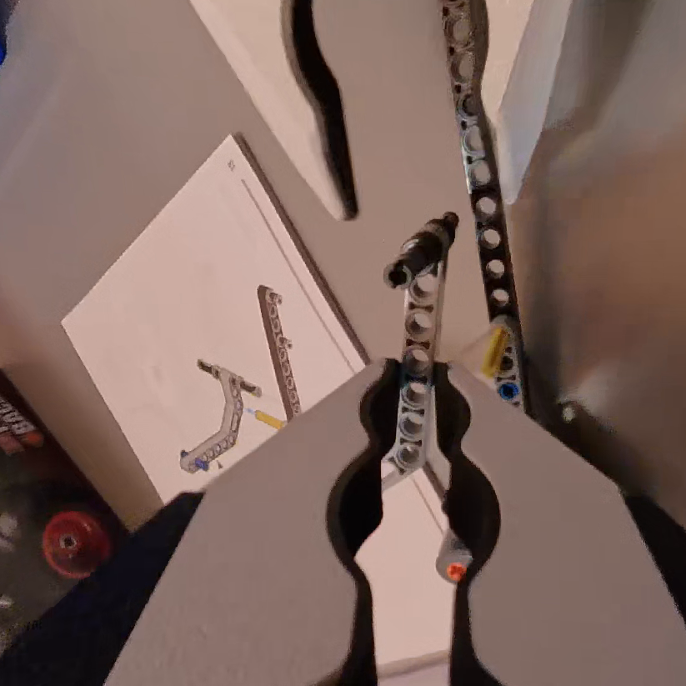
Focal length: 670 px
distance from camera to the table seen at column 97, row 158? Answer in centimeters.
around 28.8cm
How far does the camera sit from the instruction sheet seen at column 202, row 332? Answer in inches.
around 10.7in
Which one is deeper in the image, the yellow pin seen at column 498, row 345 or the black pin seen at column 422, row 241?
the yellow pin
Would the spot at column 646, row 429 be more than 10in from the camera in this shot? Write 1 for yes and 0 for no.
0
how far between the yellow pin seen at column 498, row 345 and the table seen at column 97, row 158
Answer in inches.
around 7.5in
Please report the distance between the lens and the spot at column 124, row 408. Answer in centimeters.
around 30.4cm
